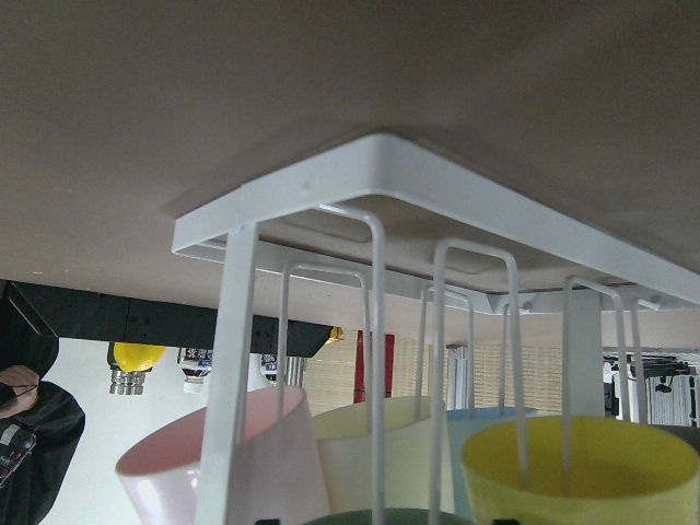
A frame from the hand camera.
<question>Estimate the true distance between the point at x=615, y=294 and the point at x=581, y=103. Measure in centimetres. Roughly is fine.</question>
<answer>My estimate is 16 cm.</answer>
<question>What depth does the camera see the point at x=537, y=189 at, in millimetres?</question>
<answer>Around 148 mm.</answer>
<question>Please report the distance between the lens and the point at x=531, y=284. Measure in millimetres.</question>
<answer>Approximately 303 mm.</answer>
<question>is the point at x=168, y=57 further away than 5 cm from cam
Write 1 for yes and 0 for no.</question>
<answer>1</answer>
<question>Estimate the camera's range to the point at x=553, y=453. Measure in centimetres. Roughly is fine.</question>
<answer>I'd estimate 20 cm.</answer>
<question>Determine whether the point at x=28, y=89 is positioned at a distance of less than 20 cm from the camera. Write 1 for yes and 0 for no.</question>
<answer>1</answer>
